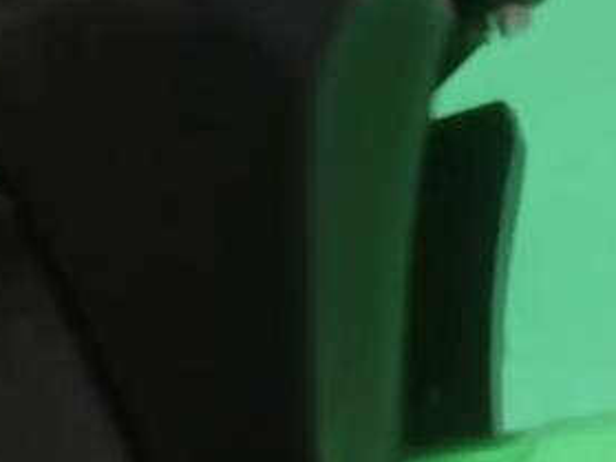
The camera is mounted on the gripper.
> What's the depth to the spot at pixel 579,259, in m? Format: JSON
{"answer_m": 0.394}
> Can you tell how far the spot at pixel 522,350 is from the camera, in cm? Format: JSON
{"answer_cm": 37.5}
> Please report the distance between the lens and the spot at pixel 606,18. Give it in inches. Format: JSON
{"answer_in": 17.6}
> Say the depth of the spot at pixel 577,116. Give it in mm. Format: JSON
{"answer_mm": 424}
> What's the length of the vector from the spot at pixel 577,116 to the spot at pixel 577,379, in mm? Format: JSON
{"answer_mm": 94}
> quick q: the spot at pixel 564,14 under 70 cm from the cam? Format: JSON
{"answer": true}
